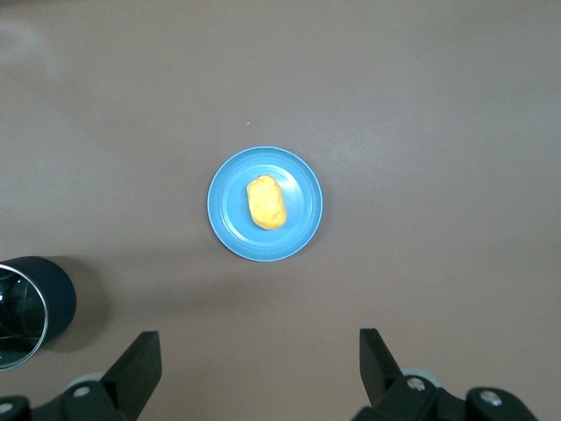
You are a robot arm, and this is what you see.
- From the tips of the fingers, how far forward along the approach axis is the potato in millimetres? Return JSON.
- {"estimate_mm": 398}
